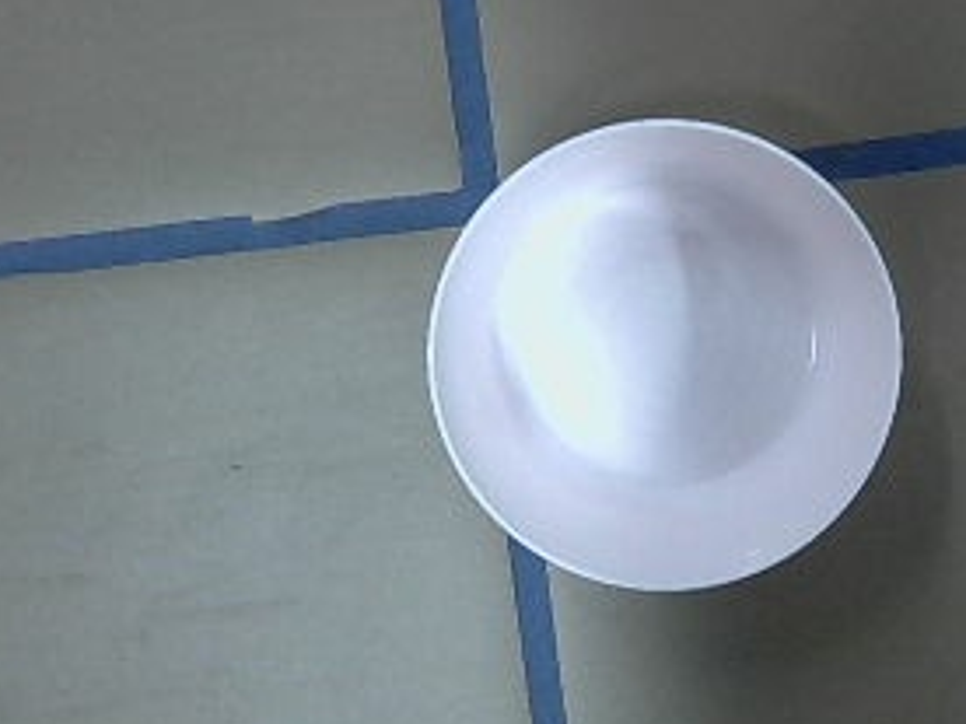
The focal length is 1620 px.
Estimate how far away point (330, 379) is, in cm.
45.4
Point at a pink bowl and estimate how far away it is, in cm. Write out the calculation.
Pixel: (666, 351)
Endpoints: (425, 356), (904, 356)
Size in the image = 904 - 425 = 479 px
Physical size ≈ 12.1 cm
Distance from the camera = focal length × physical size / size in the image = 1620 × 12.1 / 479 = 40.9 cm
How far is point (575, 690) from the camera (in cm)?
46.6
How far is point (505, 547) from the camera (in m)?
0.461
